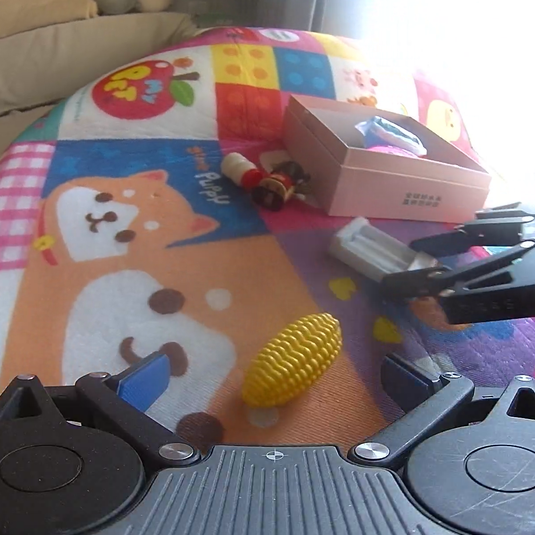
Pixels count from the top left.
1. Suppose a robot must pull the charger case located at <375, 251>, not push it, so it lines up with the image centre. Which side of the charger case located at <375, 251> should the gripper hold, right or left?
left
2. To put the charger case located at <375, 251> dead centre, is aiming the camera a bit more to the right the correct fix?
yes
